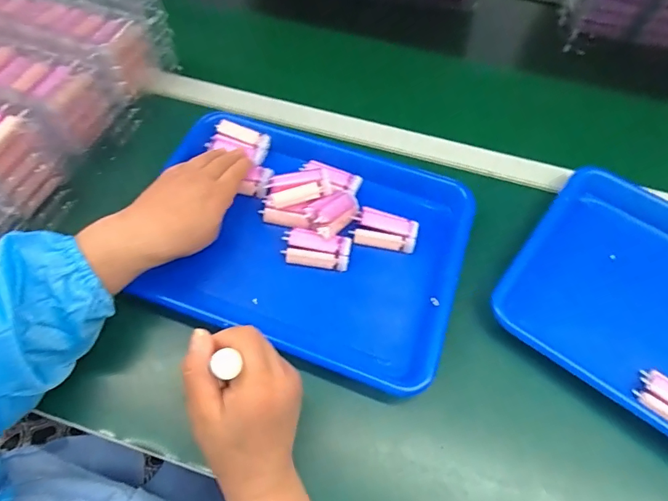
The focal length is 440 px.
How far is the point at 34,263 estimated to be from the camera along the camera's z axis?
1.130 ft

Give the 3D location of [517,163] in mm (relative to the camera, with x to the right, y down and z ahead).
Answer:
(221, -105, 549)

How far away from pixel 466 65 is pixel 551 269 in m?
0.38

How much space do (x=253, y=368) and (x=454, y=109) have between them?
22.86 inches

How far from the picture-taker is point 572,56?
2.651 ft

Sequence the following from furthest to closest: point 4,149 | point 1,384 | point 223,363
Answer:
point 4,149 > point 1,384 > point 223,363

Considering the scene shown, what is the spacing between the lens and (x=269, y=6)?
0.82m

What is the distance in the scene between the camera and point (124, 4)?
21.18 inches

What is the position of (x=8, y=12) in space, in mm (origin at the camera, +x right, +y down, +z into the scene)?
(-385, -282, 508)

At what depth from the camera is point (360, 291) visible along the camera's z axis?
1.483 ft

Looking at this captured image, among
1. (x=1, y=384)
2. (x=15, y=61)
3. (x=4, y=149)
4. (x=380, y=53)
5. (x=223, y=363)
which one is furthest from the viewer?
(x=380, y=53)

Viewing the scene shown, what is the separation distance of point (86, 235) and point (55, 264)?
0.04 meters

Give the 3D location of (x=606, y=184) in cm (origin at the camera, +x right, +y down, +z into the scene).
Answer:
(30.8, -7.4, 52.0)

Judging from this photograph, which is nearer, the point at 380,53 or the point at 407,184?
the point at 407,184

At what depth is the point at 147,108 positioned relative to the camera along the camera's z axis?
569 mm

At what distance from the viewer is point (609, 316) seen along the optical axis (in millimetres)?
481

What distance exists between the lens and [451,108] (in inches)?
28.58

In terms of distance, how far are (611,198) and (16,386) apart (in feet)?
2.00

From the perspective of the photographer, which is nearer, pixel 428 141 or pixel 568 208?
pixel 568 208

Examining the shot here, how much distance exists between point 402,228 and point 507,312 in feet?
0.43

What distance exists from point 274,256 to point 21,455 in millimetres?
348

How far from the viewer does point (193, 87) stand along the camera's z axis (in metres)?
0.61

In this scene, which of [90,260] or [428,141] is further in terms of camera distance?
[428,141]
